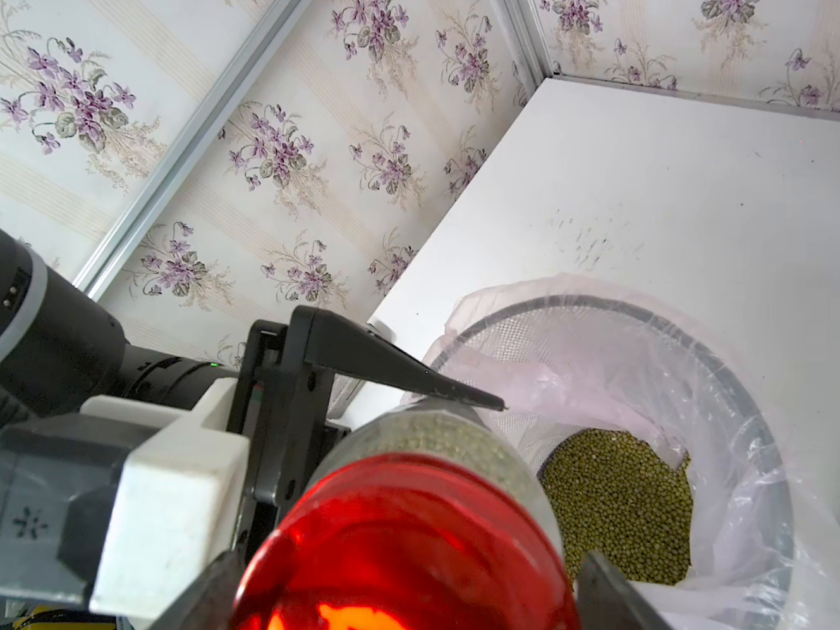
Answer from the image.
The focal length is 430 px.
Prompt: What lateral offset separates the red lid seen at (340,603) from the gripper's fingertips?
Response: Left 12 mm

